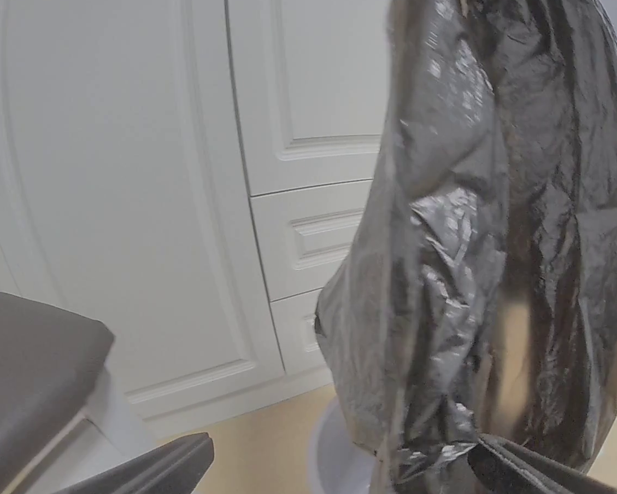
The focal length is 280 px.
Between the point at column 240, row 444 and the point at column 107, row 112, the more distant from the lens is the point at column 240, row 444.
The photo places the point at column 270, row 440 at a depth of 486mm.
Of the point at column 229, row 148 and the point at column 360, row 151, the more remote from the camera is the point at column 360, row 151.
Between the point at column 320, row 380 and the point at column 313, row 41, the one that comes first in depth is the point at column 313, row 41.
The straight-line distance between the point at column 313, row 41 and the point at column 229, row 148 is 209mm.
